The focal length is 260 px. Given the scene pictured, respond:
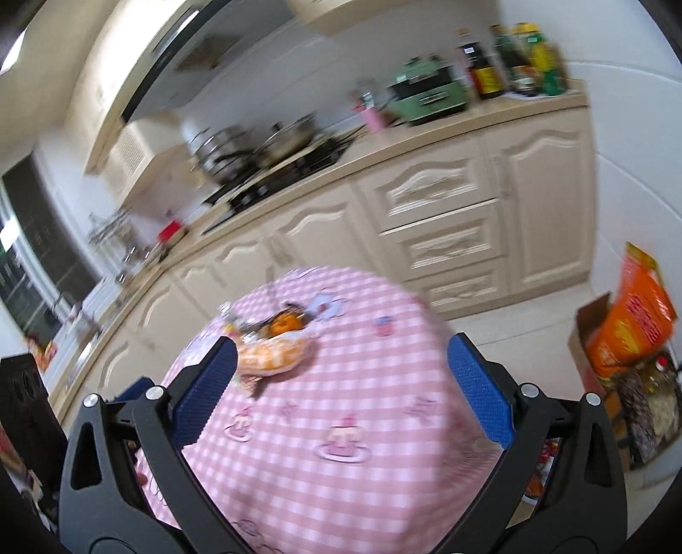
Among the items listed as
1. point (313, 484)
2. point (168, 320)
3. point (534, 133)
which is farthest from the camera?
point (168, 320)

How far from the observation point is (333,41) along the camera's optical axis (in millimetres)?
916

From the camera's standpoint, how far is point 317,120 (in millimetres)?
1191

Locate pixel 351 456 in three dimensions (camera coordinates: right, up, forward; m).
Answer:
(0.008, -0.176, 0.192)

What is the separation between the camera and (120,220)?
4.837 ft

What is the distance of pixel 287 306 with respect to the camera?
40.5cm

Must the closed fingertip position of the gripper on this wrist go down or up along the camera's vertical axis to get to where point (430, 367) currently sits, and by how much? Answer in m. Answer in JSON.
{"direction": "down", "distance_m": 0.067}

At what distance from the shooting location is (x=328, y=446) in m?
0.210

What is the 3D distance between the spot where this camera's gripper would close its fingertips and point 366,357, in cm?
17.2

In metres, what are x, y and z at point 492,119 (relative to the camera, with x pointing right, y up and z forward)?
(0.410, 0.393, 0.562)

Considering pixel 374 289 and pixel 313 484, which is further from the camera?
pixel 374 289

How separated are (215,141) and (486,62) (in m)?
1.194

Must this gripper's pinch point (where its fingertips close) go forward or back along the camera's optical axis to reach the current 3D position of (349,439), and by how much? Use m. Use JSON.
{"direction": "forward", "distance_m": 0.079}

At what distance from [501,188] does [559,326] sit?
1.996 ft

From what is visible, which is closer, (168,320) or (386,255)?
(386,255)

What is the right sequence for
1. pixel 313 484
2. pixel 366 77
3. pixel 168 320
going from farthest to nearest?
pixel 168 320
pixel 366 77
pixel 313 484

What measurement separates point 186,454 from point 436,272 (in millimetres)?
916

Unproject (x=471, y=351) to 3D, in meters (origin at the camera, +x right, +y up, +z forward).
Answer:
(0.052, -0.036, 0.093)

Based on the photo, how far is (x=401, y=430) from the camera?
0.636ft

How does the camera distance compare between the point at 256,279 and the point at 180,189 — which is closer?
the point at 256,279

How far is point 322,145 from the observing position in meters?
1.044

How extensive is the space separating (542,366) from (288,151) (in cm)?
127.1

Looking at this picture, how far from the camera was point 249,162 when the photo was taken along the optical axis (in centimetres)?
113.1

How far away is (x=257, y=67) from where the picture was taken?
1043 mm

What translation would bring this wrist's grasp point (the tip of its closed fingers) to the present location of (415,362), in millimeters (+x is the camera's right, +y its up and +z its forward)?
(73, -65, 118)

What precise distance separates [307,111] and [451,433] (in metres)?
1.375

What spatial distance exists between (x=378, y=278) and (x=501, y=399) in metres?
0.324
